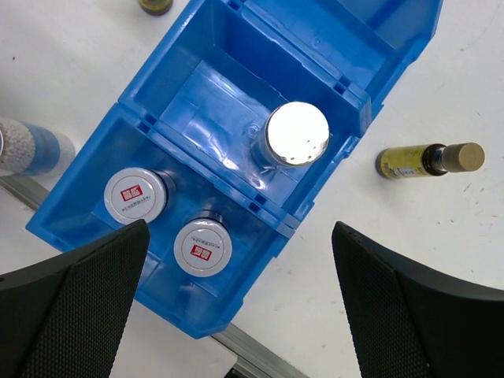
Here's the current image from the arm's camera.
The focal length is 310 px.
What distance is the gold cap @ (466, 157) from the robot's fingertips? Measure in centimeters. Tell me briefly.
Estimated at 26.2 centimetres.
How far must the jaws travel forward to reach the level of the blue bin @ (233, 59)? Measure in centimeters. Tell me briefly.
About 31.5 centimetres, forward only.
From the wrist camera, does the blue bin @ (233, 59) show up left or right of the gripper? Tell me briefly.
left
